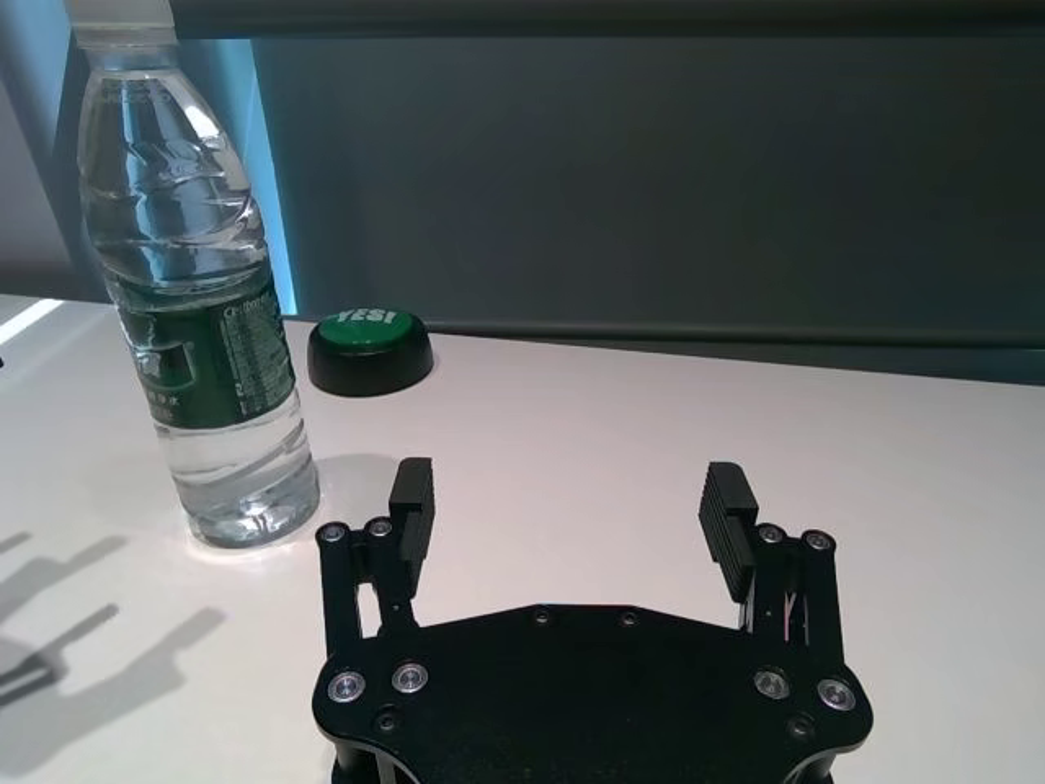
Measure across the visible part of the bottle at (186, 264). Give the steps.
Physical span ≈ 6.0 cm
Edges: (108, 291), (264, 238)
Span in the image = √((264 - 108)² + (291 - 238)²) = 165 px
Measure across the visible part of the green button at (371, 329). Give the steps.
Physical span ≈ 6.0 cm
Edges: (319, 329), (409, 329)
Span in the image = 409 - 319 = 90 px
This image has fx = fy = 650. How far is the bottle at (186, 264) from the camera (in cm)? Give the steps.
Depth = focal length × physical span / span in the image = 650 × 6.0 / 165 = 23.6 cm
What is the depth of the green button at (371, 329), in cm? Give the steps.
Depth = focal length × physical span / span in the image = 650 × 6.0 / 90 = 43.3 cm
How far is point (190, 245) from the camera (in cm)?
23.6
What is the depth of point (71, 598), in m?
0.275
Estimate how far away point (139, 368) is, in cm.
25.5
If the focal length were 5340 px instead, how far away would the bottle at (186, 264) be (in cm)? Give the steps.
Depth = focal length × physical span / span in the image = 5340 × 6.0 / 165 = 194.2 cm
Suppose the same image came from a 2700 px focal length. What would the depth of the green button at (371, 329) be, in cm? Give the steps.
Depth = focal length × physical span / span in the image = 2700 × 6.0 / 90 = 180.0 cm
